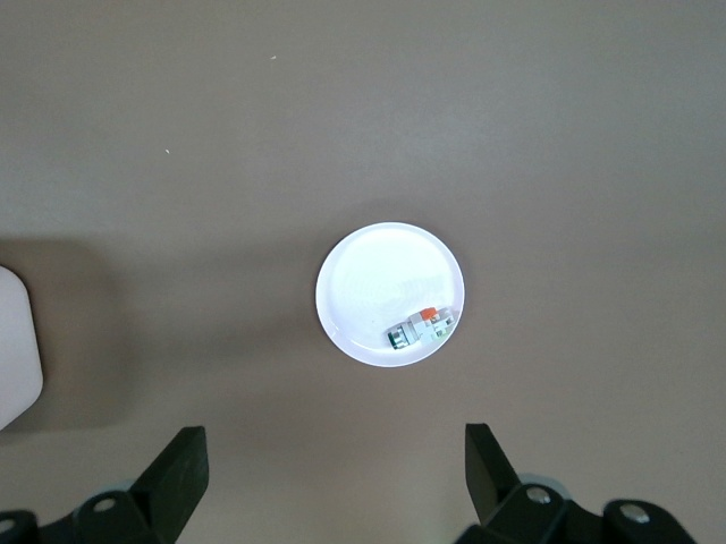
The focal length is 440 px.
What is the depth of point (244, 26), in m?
0.497
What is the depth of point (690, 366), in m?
0.591
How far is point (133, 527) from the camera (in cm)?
9.4
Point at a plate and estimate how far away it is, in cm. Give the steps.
Location: (374, 283)
Endpoints: (315, 295), (464, 295)
Size in the image = 464 - 315 = 149 px
True size ≈ 18.5 cm
Depth = focal length · true size / size in the image = 440 · 18.5 / 149 = 54.6 cm
